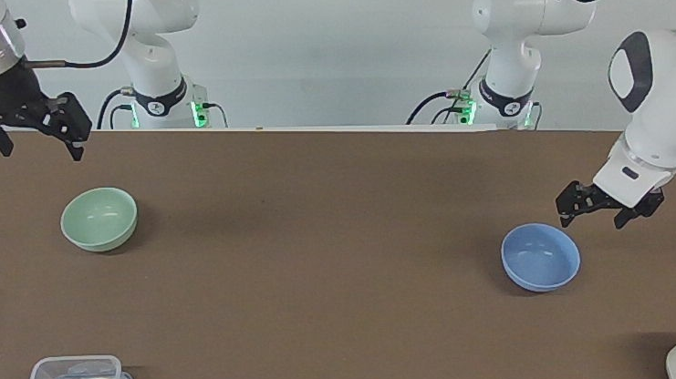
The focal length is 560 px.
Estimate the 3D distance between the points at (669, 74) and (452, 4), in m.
1.141
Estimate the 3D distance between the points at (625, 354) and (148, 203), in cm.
92.3
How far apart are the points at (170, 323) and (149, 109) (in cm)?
56.9
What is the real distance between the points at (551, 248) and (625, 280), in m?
0.147
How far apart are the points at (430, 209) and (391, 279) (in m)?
0.186
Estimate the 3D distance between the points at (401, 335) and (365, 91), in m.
1.207
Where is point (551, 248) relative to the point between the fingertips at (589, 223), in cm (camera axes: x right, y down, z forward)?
-2.1, 4.3, 11.1
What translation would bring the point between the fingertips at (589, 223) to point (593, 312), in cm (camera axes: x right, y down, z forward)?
3.4, 15.5, 6.0
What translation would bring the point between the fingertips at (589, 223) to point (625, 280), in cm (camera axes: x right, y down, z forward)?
11.3, 10.2, 10.4
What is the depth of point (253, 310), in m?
0.986
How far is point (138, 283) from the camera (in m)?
1.015
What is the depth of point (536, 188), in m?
1.154
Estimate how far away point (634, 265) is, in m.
1.054
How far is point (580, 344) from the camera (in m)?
0.953
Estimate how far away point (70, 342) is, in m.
0.944
